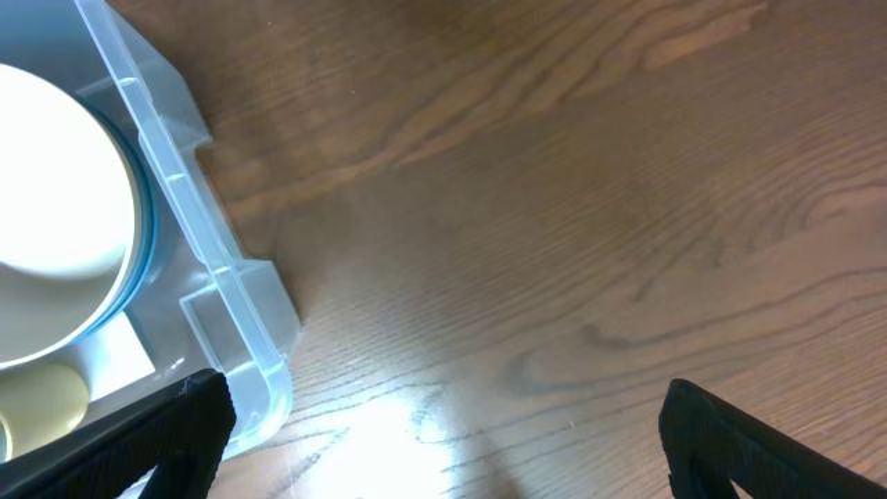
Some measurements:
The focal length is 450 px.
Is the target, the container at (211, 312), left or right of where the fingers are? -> left
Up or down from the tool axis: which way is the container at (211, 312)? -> down
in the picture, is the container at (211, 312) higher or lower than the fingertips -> higher
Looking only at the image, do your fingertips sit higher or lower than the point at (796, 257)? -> lower
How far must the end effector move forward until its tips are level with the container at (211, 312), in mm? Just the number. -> 219
